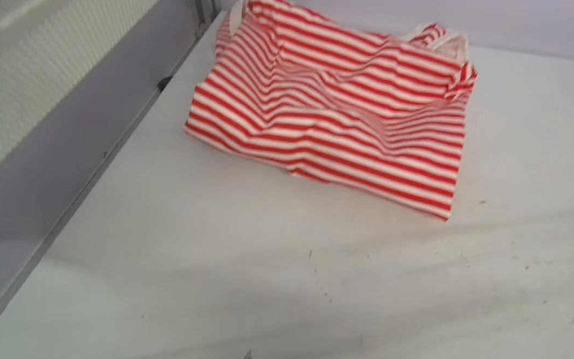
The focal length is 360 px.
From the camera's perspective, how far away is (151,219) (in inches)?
12.45

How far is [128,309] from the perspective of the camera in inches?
10.38

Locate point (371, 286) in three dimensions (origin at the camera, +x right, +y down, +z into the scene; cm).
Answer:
(6.3, 7.5, 26.1)

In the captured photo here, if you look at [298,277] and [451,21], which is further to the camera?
[451,21]

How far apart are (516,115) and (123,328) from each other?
405 mm

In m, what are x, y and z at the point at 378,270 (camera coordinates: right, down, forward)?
(0.070, 0.066, 0.269)

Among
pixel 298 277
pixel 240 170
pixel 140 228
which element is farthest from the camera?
pixel 240 170

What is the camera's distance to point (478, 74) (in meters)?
0.423

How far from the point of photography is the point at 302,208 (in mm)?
313

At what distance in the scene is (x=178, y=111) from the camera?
1.342ft

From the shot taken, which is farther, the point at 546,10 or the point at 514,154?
the point at 546,10

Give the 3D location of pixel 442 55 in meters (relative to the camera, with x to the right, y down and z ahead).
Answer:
(0.140, -0.102, 0.332)

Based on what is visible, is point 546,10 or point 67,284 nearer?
point 67,284

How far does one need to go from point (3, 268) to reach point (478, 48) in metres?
0.524

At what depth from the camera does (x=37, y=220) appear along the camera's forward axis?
0.296m

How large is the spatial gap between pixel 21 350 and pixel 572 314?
382mm

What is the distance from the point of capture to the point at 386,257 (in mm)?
275

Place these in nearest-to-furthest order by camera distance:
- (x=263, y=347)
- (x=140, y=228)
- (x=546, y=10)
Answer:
1. (x=263, y=347)
2. (x=140, y=228)
3. (x=546, y=10)

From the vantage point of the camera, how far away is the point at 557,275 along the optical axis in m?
0.255

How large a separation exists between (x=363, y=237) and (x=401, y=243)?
3.0 cm

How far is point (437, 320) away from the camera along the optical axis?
0.239 metres

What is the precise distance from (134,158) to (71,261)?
0.109 m

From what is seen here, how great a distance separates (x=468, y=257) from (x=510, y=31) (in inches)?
11.65
